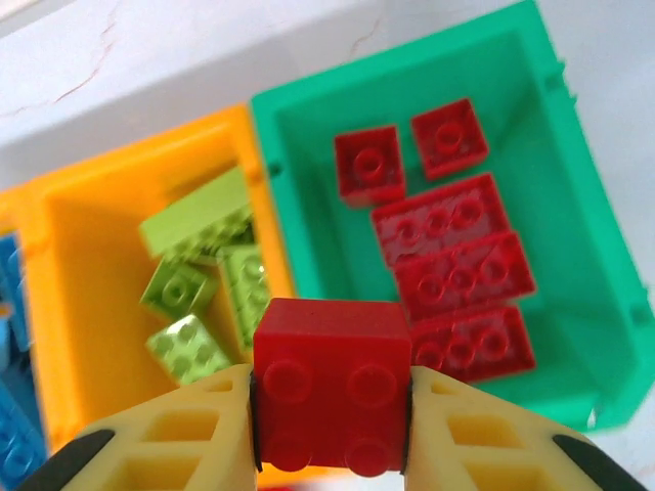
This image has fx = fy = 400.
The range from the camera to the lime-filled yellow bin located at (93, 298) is 20.5 centimetres.
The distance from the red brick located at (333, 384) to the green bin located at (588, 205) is 12.1 centimetres.
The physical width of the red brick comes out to 3.0 centimetres.
